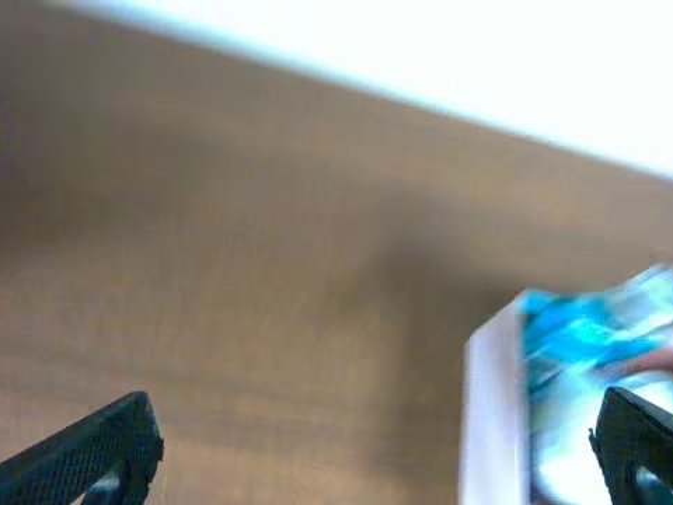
3D dist point 341,128 to point 110,38: 28.7 centimetres
3D dist point 27,178 to point 466,344: 42.1 centimetres
3D dist point 393,178 to point 340,349: 21.1 centimetres
point 393,178 camera distance: 50.3 centimetres
camera range to point 325,288: 41.6 centimetres
point 341,128 z distance from camera: 53.3 centimetres
shallower of point 340,349 and point 110,38: point 340,349
camera-to-point 27,178 distance: 43.3 centimetres
